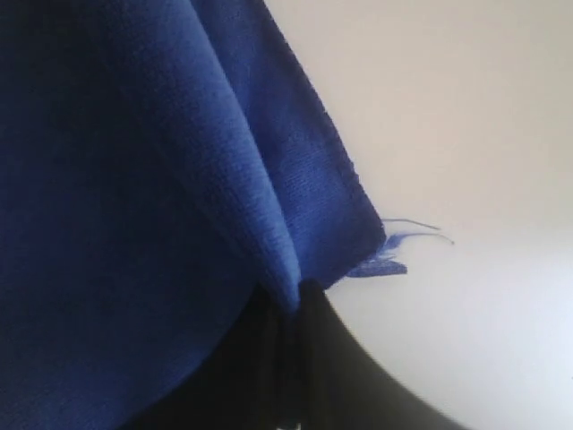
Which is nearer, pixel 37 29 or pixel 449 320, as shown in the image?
pixel 37 29

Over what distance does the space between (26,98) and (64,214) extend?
36 millimetres

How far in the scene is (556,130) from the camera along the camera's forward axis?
212mm

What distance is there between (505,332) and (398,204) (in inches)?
2.75

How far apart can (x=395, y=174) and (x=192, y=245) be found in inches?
3.34

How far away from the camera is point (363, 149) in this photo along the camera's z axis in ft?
0.564

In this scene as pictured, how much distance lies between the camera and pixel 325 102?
168 millimetres

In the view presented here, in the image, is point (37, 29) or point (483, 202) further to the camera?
point (483, 202)

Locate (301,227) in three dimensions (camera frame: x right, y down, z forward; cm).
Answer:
(0.6, 1.1, 15.1)

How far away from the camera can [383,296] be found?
0.540ft

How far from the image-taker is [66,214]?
134mm

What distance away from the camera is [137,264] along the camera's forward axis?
13.7 cm

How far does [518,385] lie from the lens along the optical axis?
0.180 m

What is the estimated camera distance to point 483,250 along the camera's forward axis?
0.606 feet

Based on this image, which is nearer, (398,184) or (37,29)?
(37,29)

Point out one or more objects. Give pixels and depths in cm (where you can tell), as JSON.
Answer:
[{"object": "towel", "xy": [135, 179], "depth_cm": 14.0}, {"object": "frayed blue thread", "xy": [396, 239]}]

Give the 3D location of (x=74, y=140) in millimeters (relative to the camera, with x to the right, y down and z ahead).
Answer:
(-65, -17, 137)

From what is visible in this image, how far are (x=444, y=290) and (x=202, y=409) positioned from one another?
0.135 metres
